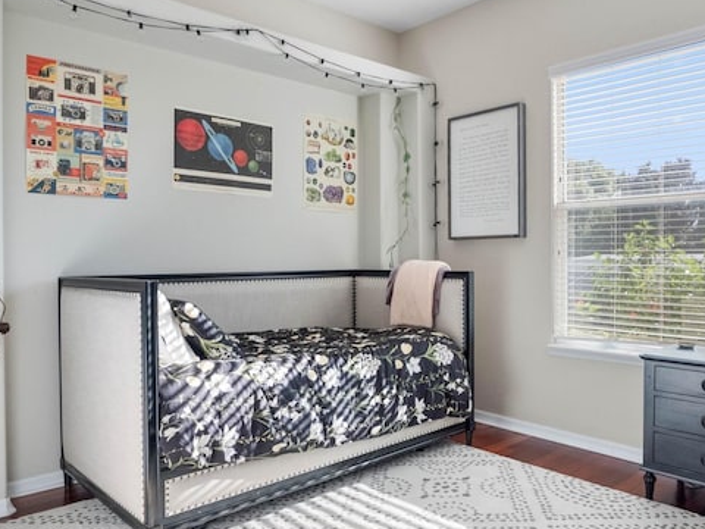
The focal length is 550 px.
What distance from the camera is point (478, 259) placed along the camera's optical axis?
3657mm

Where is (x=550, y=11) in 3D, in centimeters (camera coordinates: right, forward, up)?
(117, 322, 149)

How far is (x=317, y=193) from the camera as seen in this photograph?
12.4ft

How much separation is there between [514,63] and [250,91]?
165 centimetres

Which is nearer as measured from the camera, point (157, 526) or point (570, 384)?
point (157, 526)

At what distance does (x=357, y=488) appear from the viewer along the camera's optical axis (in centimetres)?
256

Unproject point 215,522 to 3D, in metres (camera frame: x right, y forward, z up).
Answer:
(-0.55, 2.27, -1.04)

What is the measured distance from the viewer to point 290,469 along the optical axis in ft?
7.75

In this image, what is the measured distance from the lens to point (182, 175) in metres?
3.15

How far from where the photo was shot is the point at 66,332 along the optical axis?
100 inches

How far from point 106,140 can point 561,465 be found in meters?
2.86

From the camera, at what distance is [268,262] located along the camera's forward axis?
3547 mm

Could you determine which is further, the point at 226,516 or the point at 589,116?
the point at 589,116

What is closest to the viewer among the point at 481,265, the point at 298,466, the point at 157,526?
the point at 157,526

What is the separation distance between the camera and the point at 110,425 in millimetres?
2189

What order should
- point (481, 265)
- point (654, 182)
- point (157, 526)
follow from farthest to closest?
point (481, 265) → point (654, 182) → point (157, 526)

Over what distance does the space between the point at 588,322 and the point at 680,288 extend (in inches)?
21.4

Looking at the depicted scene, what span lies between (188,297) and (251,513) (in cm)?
121

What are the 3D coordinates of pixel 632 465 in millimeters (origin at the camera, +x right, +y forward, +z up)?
(1451, 2801, -1040)

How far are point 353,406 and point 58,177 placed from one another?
69.7 inches

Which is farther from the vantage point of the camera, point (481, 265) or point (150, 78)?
point (481, 265)

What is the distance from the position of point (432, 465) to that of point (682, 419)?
1182mm

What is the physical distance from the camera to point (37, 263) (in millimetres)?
2640
